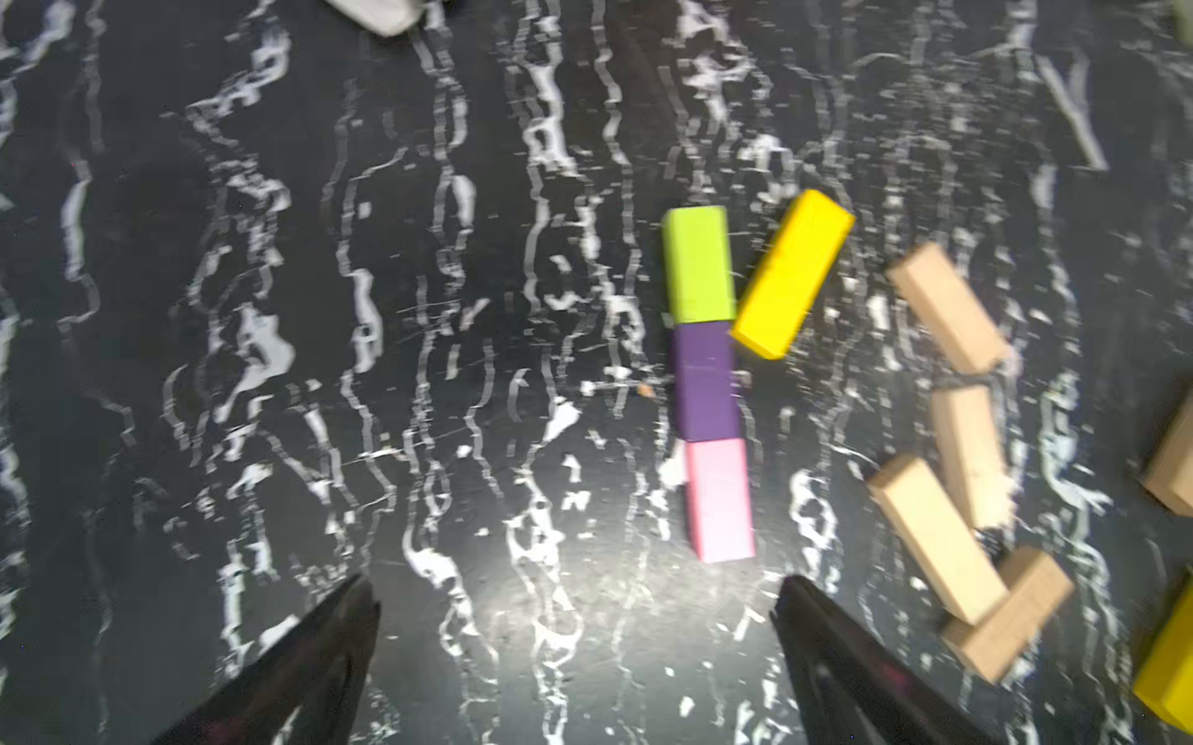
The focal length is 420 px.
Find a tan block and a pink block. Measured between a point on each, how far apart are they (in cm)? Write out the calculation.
Tan block: pixel (905, 487), depth ≈ 23.6 cm
Pink block: pixel (718, 485), depth ≈ 22.6 cm
Difference in the image plane ≈ 10.9 cm
Depth difference = 23.6 - 22.6 = 1.0 cm
Straight-line distance = sqrt(difference in the image plane^2 + depth difference^2) = sqrt(10.9^2 + 1.0^2) = 10.9 cm
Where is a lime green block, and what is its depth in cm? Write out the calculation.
Position in the image: (693, 226)
Edges: (693, 207), (704, 322)
Size in the image = sqrt((704 - 693)^2 + (322 - 207)^2) = 116 px
Physical size ≈ 6.0 cm
Depth = focal length * physical size / size in the image = 420 * 6.0 / 116 = 21.7 cm
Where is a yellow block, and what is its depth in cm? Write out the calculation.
Position in the image: (789, 277)
Edges: (751, 349), (830, 199)
Size in the image = sqrt((830 - 751)^2 + (349 - 199)^2) = 170 px
Physical size ≈ 9.4 cm
Depth = focal length * physical size / size in the image = 420 * 9.4 / 170 = 23.2 cm
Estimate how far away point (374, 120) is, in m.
0.233
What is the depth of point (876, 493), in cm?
24.5
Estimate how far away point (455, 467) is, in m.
0.227
